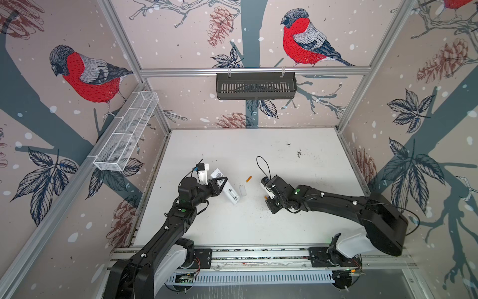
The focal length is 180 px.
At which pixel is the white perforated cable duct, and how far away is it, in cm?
(253, 276), 71.2 cm
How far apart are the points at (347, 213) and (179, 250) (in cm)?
54.5
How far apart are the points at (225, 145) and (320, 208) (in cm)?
72.4
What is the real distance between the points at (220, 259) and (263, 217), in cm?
25.4
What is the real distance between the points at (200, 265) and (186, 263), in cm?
6.9
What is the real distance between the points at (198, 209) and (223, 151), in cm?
46.4
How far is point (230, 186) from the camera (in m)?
0.82
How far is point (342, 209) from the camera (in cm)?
49.9
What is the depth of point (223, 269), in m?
0.73
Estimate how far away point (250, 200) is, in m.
0.92
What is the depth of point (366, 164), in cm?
100.8
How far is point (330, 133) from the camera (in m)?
1.22
